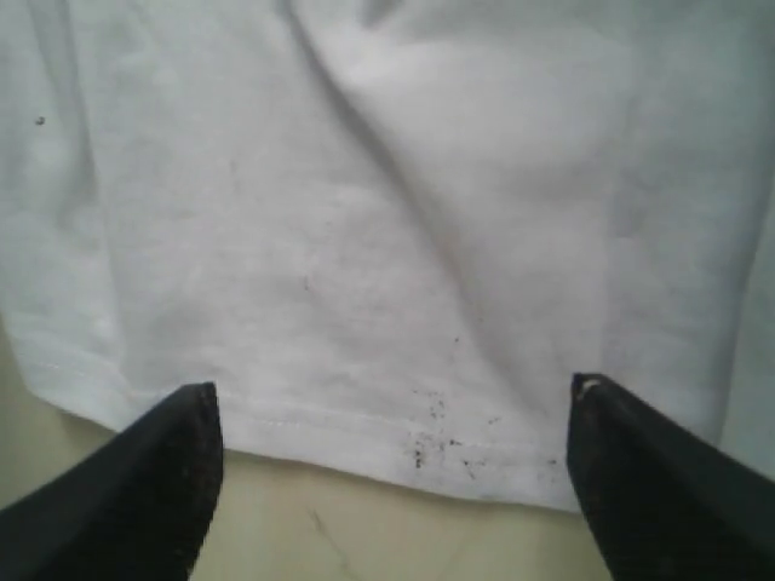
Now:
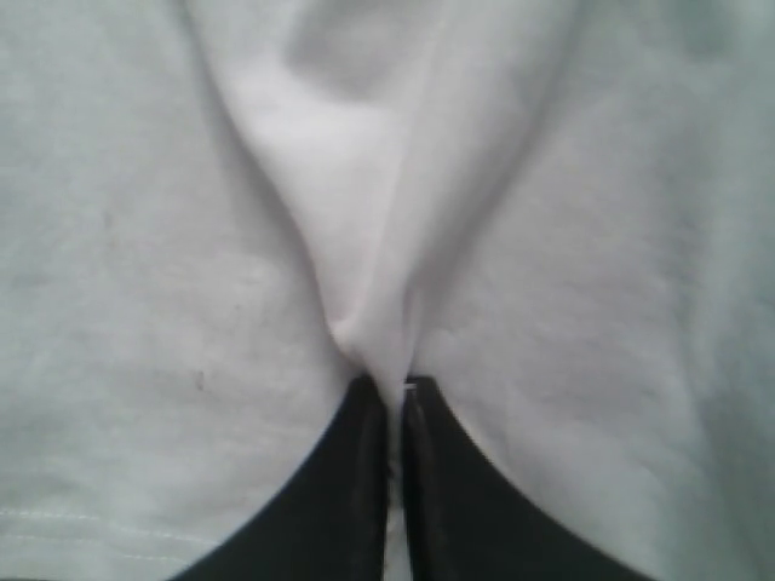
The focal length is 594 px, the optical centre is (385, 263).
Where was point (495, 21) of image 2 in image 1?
out of view
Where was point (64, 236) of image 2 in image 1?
[204, 181]
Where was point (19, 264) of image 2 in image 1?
[175, 205]
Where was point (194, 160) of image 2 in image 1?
[289, 114]
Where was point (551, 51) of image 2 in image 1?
out of view
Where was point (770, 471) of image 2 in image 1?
out of view
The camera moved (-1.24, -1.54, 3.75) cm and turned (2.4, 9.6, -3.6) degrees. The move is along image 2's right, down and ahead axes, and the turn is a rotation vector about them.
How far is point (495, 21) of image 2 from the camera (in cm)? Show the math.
In image 1: out of view, so can't triangulate
Depth: about 10.3 cm
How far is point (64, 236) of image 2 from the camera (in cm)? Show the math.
In image 1: (204, 181)
Lens distortion: small
With the camera's turn undone = (204, 181) rotated by (-2.4, -9.6, 3.6) degrees = (95, 186)
Disparity in y = 186 - 236 = -50 px
Pixels from centre = 186 - 263 = -77 px
Depth = (focal length * move down - pixels from centre * move ahead) / disparity = (594 * (-1.54) - (-77) * 3.75) / (-50) = (-914.76 - (-288.75)) / (-50) = -626.01 / (-50) = 12.5 cm
